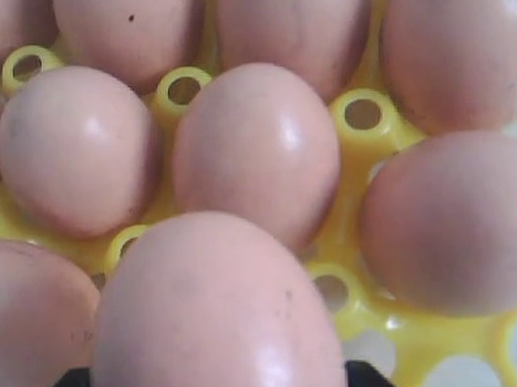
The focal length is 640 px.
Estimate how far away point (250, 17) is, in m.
0.16
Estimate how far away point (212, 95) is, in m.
0.15
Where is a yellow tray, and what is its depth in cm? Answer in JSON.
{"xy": [371, 129], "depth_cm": 16.1}
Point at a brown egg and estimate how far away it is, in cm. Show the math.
Location: (466, 219)
Opposite edges: (466, 132), (466, 315)
Size in pixels = 315 - 132 = 183 px
Real size ≈ 4.0 cm
Depth = focal length × real size / size in pixels = 640 × 4.0 / 183 = 14.0 cm
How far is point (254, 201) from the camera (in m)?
0.14
